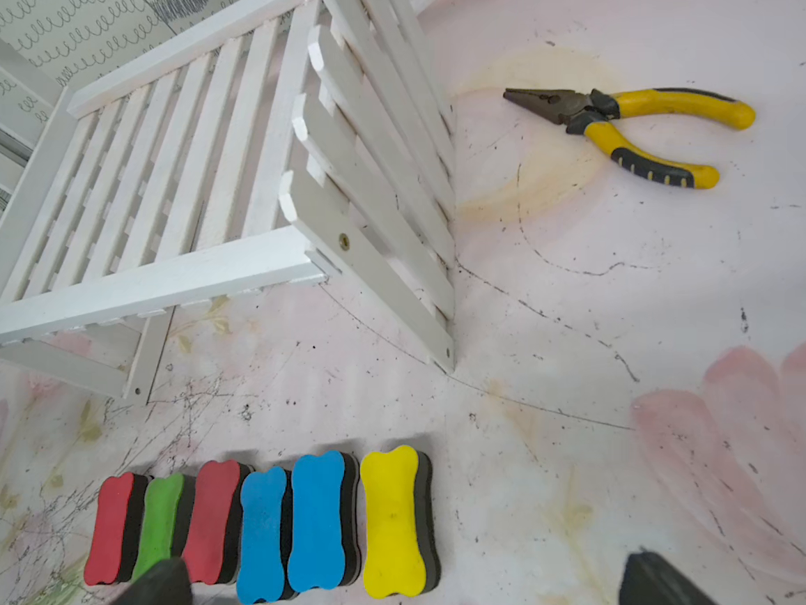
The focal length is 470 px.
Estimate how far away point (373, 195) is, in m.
0.216
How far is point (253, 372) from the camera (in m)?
0.373
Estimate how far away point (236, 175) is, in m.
0.246
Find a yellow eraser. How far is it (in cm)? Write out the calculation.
Position in the image: (393, 521)
Endpoints: (366, 524), (431, 519)
Size in the image = sqrt((431 - 366)^2 + (524 - 519)^2) = 65 px
Physical size: about 3.6 cm
Distance from the camera = focal length * physical size / size in the image = 470 * 3.6 / 65 = 26.0 cm
